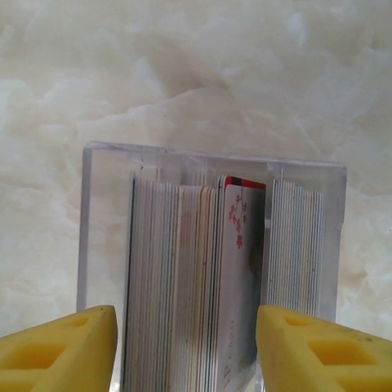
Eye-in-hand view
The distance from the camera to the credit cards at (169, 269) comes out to 95 mm.
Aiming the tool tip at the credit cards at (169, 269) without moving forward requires 5 mm to the left and 12 mm up.
